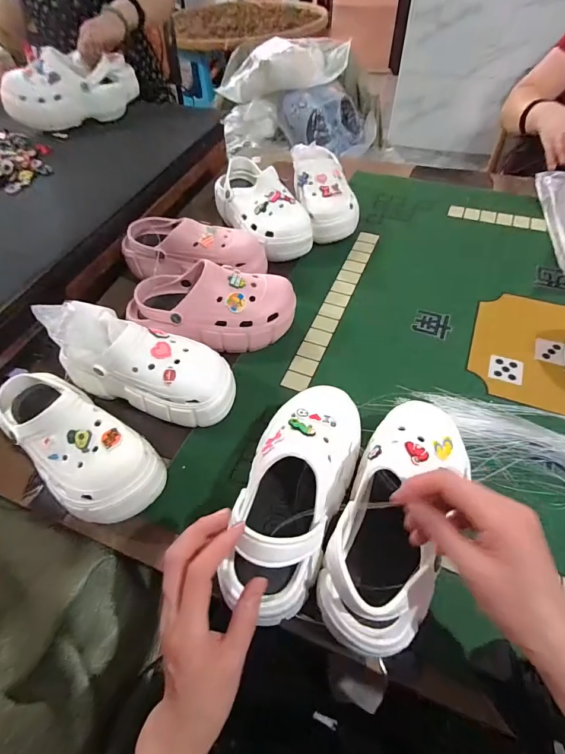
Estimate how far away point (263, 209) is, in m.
0.670
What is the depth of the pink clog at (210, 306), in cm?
56.6
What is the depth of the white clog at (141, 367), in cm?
50.5
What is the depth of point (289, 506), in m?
0.333
